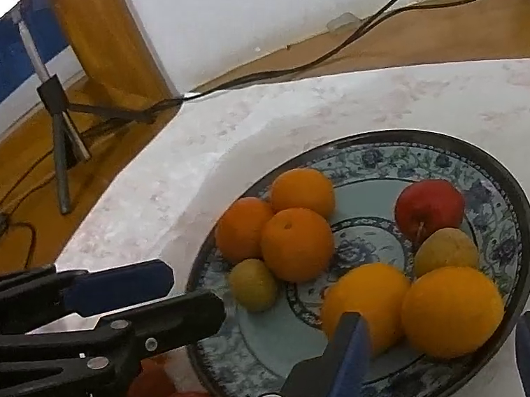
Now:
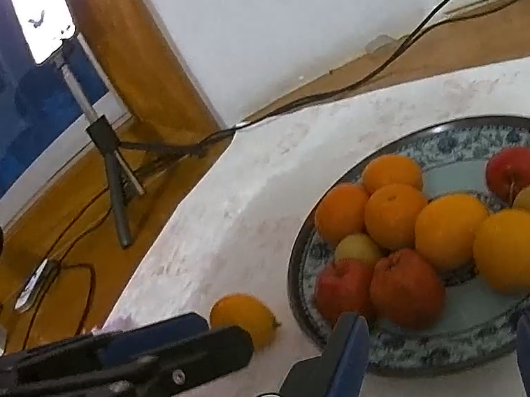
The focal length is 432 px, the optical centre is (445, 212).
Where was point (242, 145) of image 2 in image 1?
[186, 118]
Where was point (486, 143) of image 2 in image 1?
[414, 163]
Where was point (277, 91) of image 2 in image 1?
[232, 61]
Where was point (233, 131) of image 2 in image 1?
[181, 101]
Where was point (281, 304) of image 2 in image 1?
hidden
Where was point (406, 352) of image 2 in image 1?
out of view
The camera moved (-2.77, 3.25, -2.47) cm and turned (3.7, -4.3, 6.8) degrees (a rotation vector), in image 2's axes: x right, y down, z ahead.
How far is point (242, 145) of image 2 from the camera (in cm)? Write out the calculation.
In image 1: (186, 118)
Lens distortion: too large to triangulate
Depth by eye: about 44.1 cm
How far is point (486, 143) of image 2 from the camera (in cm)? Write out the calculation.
In image 1: (414, 163)
Lens distortion: small
Without the rotation = (414, 163) rotated by (-3.7, 4.3, -6.8) degrees = (443, 193)
Shift in y = 193 - 143 = 50 px
Pixels from centre = 193 - 212 = -19 px
Depth = (focal length * move down - pixels from centre * move ahead) / shift = (432 * 3.25 - (-19) * (-2.47)) / 50 = (1404 - 46.93) / 50 = 1357.07 / 50 = 27.1 cm
